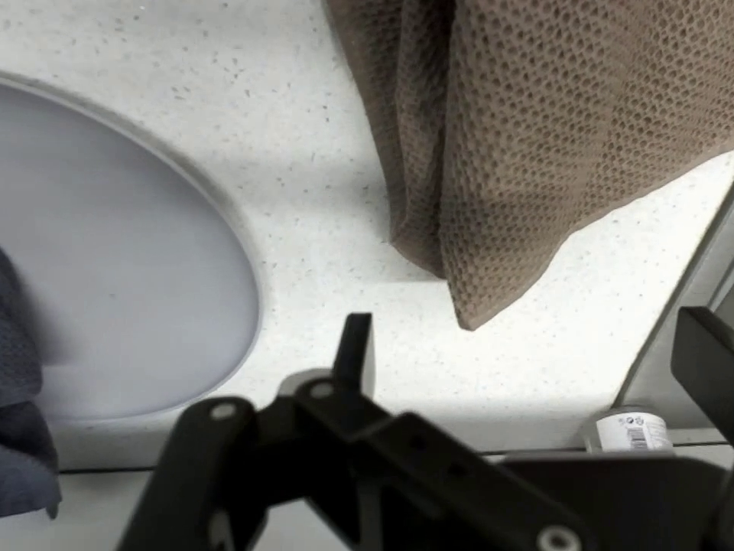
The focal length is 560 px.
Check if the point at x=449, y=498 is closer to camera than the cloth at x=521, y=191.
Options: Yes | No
Yes
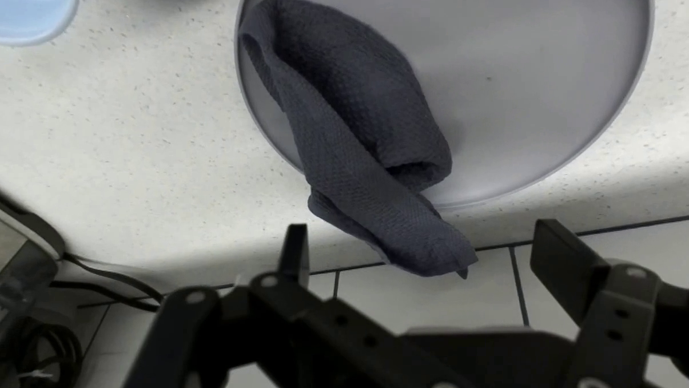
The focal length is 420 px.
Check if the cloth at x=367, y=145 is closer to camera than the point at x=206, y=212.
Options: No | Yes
Yes
